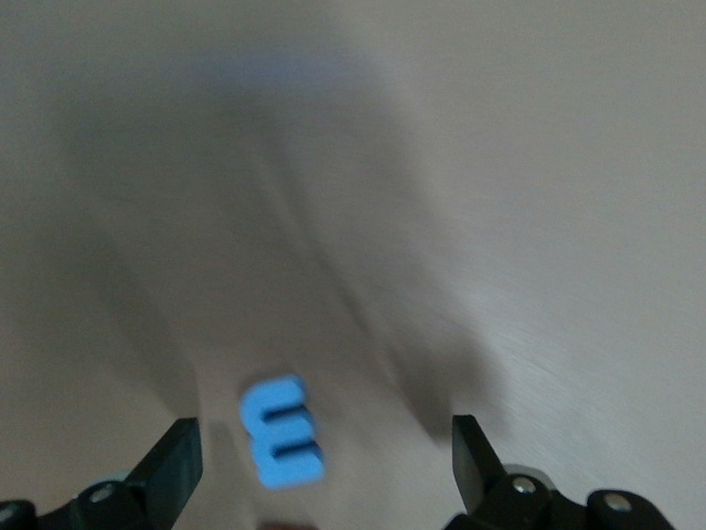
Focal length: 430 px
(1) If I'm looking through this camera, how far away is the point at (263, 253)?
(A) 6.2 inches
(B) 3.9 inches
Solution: (A)
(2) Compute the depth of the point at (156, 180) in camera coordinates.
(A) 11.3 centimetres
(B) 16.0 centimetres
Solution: (B)
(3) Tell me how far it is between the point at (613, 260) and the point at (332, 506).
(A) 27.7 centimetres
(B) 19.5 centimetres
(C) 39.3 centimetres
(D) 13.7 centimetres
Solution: (D)
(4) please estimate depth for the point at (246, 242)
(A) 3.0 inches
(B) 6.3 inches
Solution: (B)
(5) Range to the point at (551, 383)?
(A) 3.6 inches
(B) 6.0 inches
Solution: (B)
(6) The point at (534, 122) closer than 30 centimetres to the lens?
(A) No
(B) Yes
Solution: (B)
